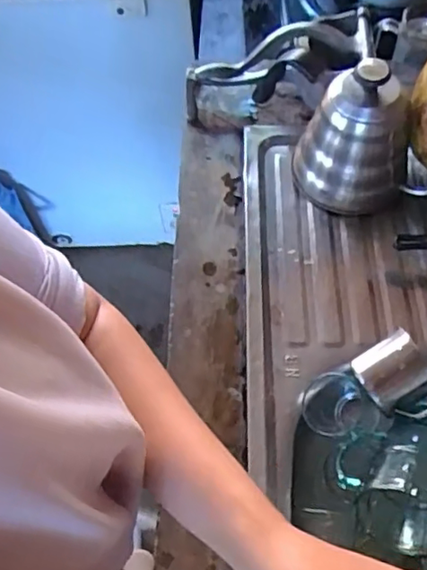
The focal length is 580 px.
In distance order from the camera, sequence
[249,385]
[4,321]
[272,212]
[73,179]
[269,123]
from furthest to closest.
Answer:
[73,179], [269,123], [272,212], [249,385], [4,321]

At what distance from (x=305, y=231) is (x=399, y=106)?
17.0 cm

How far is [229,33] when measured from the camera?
1.11m

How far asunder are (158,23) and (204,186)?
630mm

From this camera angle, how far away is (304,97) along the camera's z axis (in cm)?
81.2

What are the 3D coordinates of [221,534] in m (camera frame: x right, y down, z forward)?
(0.004, 0.132, 0.303)

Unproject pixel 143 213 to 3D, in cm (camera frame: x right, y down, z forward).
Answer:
(-20.1, -20.4, 167.7)

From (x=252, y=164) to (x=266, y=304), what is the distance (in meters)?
0.22

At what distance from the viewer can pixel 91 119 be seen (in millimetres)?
1469

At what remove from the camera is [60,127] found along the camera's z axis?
58.86 inches

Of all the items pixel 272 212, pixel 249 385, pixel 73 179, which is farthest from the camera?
pixel 73 179

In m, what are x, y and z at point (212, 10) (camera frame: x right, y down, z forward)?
(-0.003, -0.531, 1.155)

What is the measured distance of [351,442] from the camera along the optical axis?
1.809 ft

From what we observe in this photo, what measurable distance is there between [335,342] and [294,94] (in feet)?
1.30

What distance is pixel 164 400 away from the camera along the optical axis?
1.211ft

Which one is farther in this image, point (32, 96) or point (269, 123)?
point (32, 96)

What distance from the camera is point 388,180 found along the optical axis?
690 millimetres

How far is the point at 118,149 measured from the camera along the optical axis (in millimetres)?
1530

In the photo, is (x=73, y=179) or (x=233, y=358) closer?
(x=233, y=358)

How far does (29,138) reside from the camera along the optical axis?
4.902ft

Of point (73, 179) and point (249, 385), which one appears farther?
point (73, 179)

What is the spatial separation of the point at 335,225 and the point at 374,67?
0.18 metres

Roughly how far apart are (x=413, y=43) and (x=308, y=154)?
19.1cm
